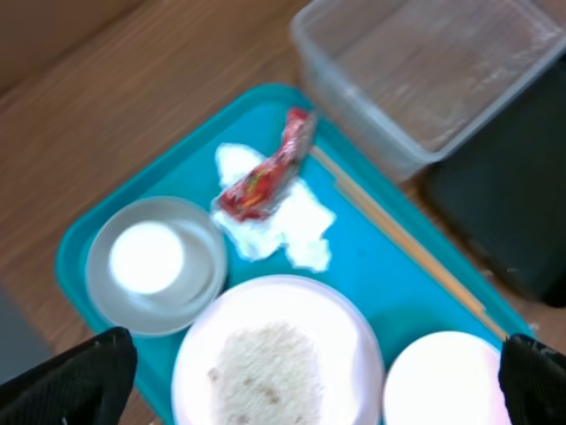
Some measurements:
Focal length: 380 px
Query: Direction in the image for moving the smooth white bowl located at x=293, y=300 to the red wrapper? Select up or down.
[1] up
[2] down
Result: 1
Query: On which side of the gripper does the red wrapper appear in the picture, right or left?
[1] left
[2] right
Result: 1
Query: Name the horizontal side of the smooth white bowl located at x=293, y=300, as seen in the picture, where the gripper is.
[1] right
[2] left
Result: 1
